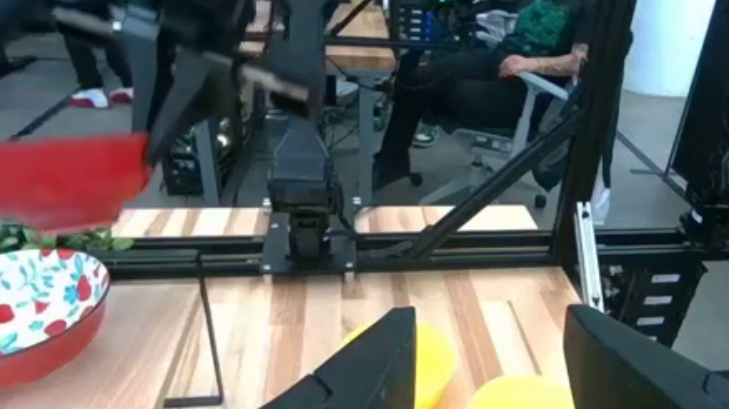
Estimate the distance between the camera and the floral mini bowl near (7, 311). 15 inches
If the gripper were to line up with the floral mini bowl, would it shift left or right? left
